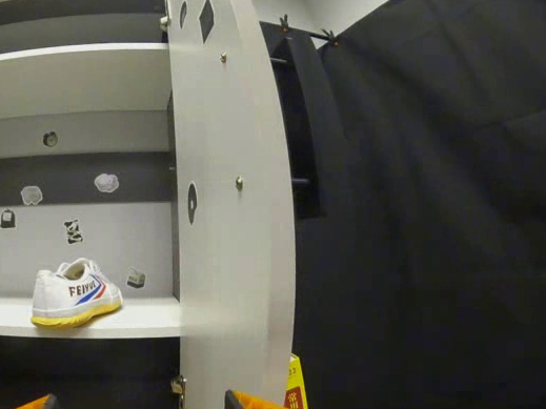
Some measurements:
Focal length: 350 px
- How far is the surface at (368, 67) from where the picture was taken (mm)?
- 1088 mm
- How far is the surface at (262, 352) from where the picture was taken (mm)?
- 153 mm
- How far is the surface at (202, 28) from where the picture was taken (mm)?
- 256 mm
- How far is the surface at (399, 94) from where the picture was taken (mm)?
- 996 mm
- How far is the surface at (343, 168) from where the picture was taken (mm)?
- 1074 mm
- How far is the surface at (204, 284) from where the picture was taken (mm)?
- 274 mm
